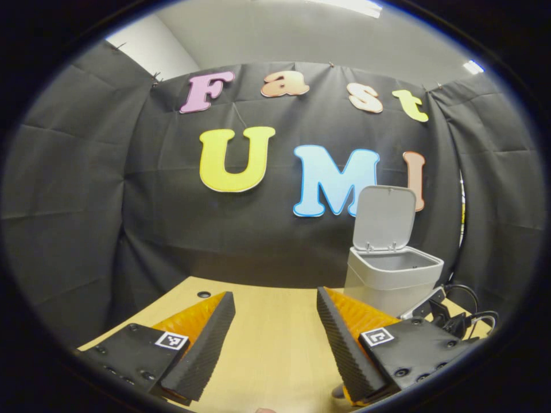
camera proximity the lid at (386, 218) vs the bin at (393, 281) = the bin
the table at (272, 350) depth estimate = 36 cm
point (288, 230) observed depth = 80 cm
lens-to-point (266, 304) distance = 63 cm
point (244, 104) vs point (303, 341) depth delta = 42 cm
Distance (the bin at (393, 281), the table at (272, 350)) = 38 cm
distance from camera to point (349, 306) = 10 cm
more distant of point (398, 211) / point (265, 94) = point (265, 94)
